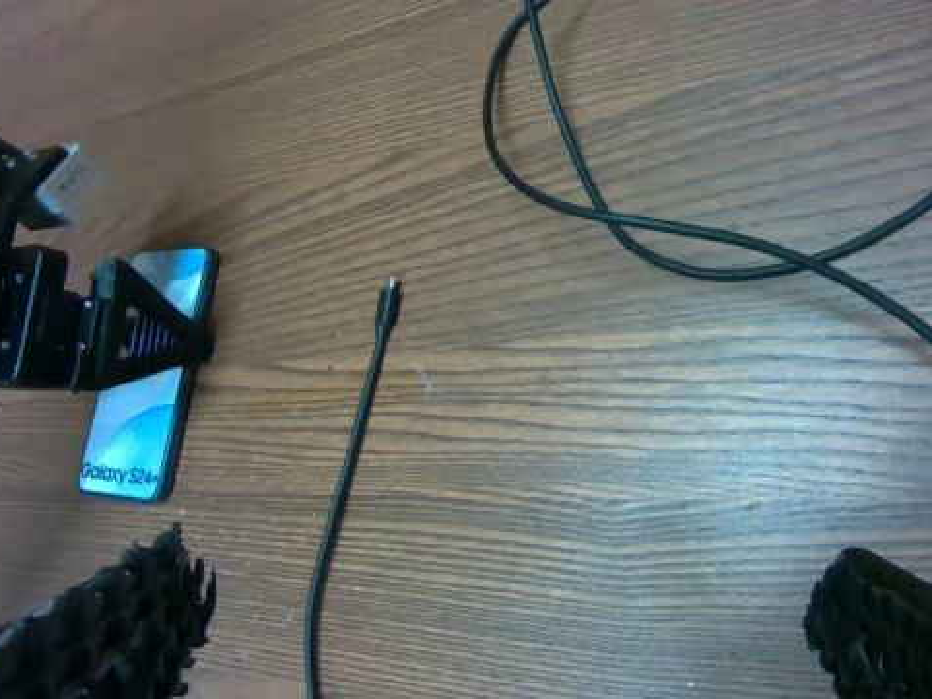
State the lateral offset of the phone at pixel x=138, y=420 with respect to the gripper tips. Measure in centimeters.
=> left 23.4 centimeters
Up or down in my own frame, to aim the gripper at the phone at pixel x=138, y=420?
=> down
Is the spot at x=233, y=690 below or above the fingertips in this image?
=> below
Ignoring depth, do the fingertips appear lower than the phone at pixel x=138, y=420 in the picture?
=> yes
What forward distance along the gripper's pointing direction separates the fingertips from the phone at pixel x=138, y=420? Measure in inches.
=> 9.9 inches
